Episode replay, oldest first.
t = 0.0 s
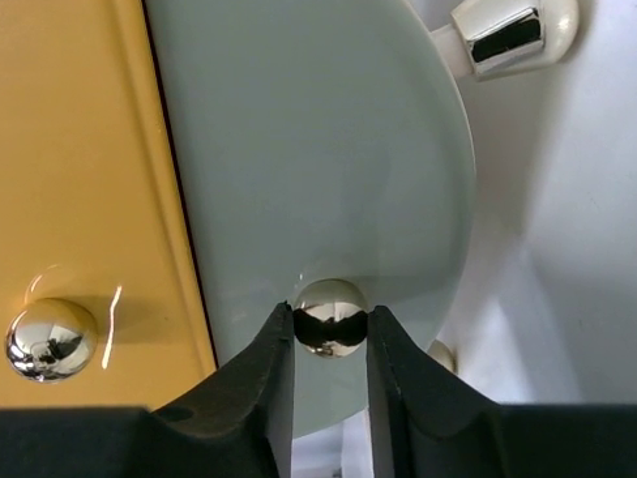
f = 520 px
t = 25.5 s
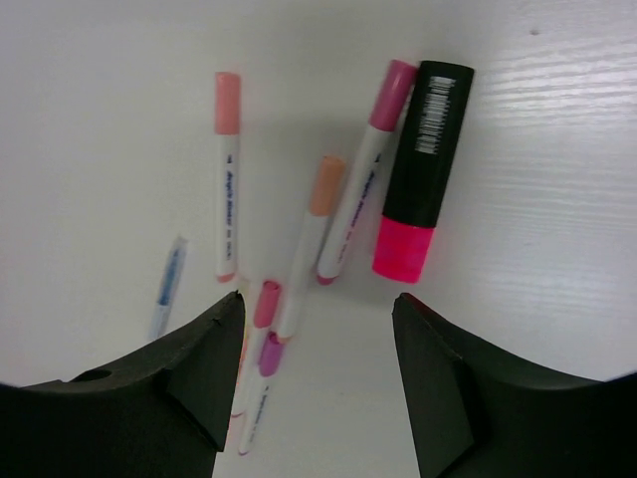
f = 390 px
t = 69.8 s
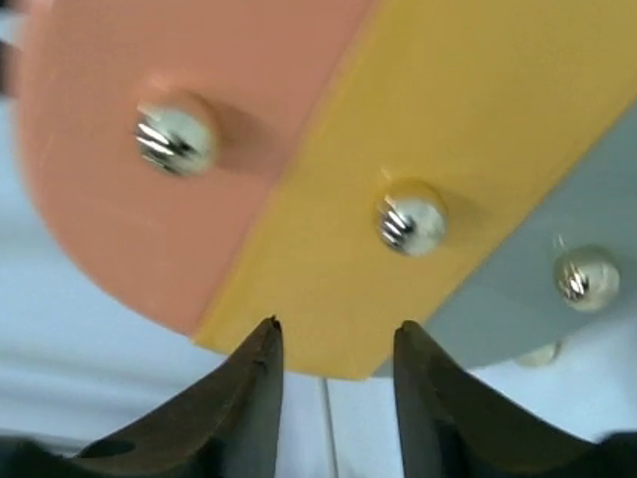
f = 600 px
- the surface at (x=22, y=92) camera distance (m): 0.165
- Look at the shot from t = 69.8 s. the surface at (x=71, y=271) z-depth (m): 0.660
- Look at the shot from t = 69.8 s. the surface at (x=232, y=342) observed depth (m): 0.247
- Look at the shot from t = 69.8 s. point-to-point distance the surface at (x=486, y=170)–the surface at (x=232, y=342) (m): 0.126
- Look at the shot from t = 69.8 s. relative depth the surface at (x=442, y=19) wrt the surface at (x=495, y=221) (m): -0.046
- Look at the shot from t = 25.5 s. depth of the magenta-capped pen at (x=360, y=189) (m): 0.200
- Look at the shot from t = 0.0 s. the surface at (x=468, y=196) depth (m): 0.135
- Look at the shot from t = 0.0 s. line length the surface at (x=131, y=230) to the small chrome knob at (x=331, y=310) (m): 0.053
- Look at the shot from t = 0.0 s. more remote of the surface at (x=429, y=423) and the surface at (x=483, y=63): surface at (x=483, y=63)
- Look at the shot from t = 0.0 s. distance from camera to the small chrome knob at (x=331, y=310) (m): 0.135
